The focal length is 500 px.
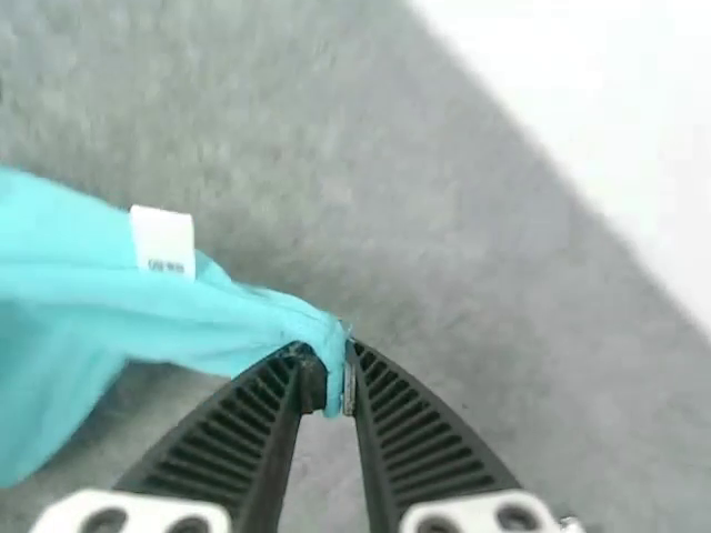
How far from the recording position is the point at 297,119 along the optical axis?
1.173 ft

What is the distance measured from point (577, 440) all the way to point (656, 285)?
162 mm

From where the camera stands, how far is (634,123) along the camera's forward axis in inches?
14.79

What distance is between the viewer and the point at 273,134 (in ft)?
1.147

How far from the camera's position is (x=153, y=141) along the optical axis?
323 mm

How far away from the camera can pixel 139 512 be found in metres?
0.070

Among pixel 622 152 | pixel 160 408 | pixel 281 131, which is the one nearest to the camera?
pixel 160 408

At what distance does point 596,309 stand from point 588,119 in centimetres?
15.4

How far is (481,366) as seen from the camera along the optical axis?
0.372 m

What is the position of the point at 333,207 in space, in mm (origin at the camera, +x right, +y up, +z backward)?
(-23, 43, -356)

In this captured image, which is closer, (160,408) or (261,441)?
(261,441)

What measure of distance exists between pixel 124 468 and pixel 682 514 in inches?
16.67

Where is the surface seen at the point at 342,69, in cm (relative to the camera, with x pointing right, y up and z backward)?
(-1.7, 14.9, -37.7)

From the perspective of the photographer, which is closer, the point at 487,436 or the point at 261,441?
the point at 261,441

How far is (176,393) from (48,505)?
0.282 feet

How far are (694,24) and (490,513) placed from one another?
1.143ft

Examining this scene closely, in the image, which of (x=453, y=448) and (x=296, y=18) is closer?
(x=453, y=448)

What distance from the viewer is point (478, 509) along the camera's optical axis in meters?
0.074

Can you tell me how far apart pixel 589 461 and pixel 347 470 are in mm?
194

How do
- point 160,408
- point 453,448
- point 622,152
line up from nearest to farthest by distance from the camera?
point 453,448 → point 160,408 → point 622,152

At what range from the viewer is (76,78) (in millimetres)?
314

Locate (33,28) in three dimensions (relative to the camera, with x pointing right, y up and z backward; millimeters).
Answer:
(-207, 149, -310)

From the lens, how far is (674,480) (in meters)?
0.410
